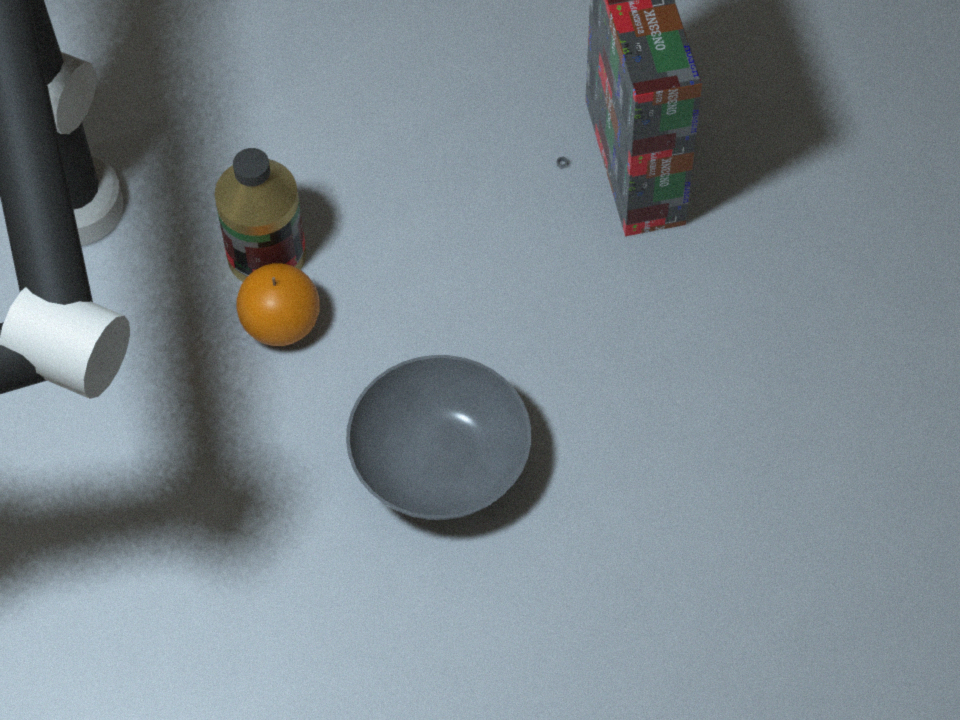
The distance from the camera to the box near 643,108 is six feet.
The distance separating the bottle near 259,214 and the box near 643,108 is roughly one foot.
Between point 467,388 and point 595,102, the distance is one foot.
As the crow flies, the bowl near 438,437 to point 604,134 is one foot.
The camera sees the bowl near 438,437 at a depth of six feet.
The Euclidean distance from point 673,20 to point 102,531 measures two feet.
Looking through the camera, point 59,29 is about seven feet away.
